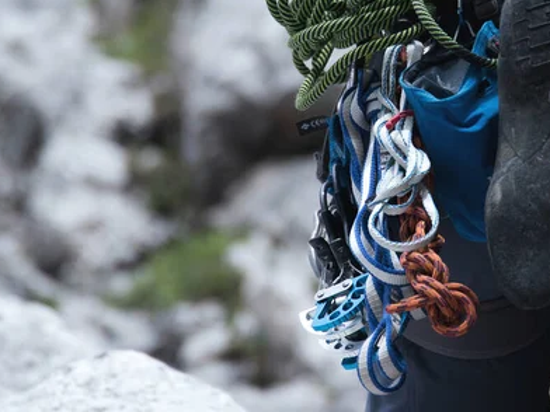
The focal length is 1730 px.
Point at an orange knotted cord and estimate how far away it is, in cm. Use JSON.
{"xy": [431, 275], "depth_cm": 144.4}
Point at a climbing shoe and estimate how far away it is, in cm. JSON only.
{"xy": [543, 153], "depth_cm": 139.4}
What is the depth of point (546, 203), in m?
1.377
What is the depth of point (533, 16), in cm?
139.3
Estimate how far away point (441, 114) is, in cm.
147.0
